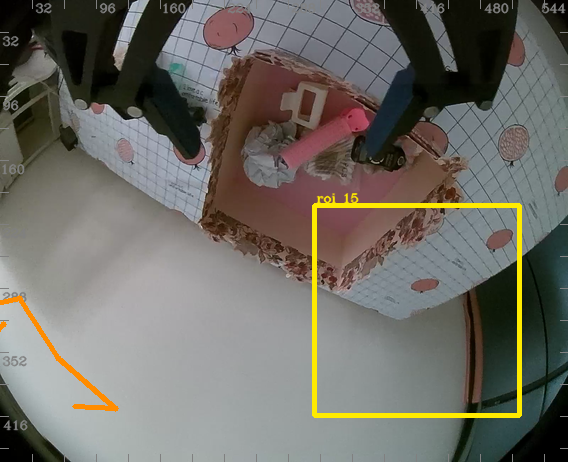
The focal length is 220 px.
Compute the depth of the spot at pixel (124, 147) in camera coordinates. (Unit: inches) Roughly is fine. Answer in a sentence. The scene depth at the spot at pixel (124, 147) is 15 inches.
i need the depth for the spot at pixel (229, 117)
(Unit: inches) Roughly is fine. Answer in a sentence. The spot at pixel (229, 117) lies at roughly 8 inches from the camera.
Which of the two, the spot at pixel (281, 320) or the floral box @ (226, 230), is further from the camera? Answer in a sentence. When the spot at pixel (281, 320) and the floral box @ (226, 230) are compared by camera distance, the farther is the spot at pixel (281, 320).
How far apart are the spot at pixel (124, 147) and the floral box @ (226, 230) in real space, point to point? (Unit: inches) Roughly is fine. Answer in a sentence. The vector from the spot at pixel (124, 147) to the floral box @ (226, 230) has a length of 13 inches.
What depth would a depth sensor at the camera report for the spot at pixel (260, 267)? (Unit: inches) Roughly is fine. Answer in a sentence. Seen from the camera, the spot at pixel (260, 267) lies at a depth of 22 inches.
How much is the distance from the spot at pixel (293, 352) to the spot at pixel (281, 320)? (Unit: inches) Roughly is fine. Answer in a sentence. From the spot at pixel (293, 352) to the spot at pixel (281, 320) it is 4 inches.
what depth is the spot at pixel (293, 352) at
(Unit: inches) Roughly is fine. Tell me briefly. The spot at pixel (293, 352) sits 18 inches from the camera.
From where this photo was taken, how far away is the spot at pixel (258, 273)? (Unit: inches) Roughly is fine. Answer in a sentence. From the lens, the spot at pixel (258, 273) is about 22 inches away.
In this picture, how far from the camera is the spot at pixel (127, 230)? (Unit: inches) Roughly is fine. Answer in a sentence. The camera is separated from the spot at pixel (127, 230) by 18 inches.
